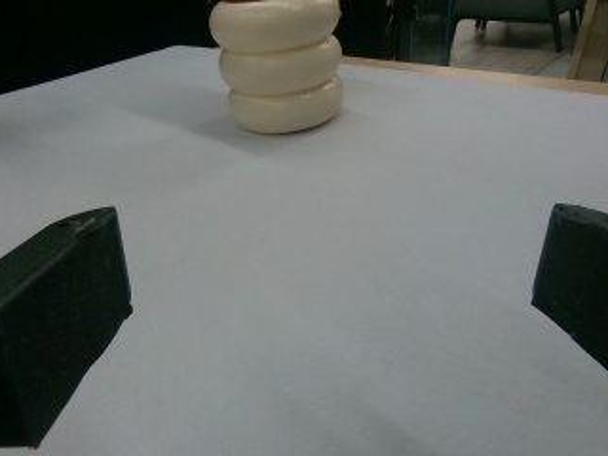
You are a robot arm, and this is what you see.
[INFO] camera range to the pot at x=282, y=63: 12.1 in
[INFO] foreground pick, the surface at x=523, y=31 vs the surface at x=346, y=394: The surface at x=346, y=394
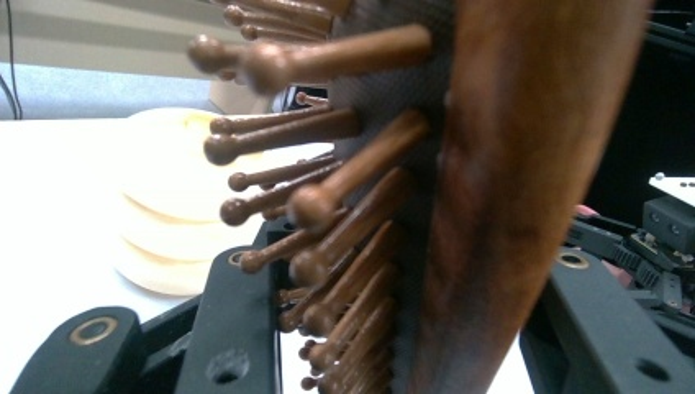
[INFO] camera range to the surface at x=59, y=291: 8.6 in
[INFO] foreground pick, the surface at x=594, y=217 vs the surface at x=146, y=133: The surface at x=146, y=133
